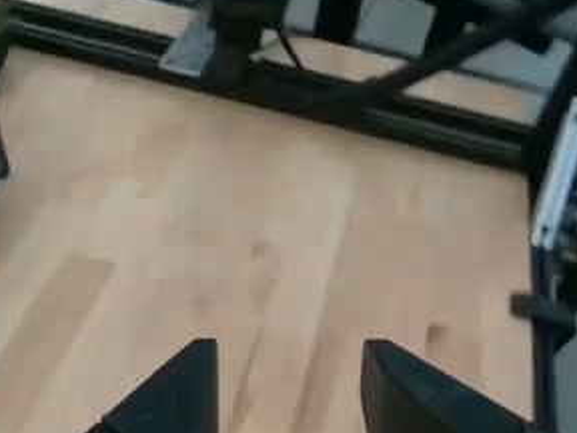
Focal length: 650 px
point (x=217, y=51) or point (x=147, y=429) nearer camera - point (x=147, y=429)
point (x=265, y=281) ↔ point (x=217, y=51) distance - 0.314 meters
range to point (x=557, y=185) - 0.679 meters
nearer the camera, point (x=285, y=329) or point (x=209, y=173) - point (x=285, y=329)
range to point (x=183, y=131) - 0.740 meters
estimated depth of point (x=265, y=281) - 0.600 meters
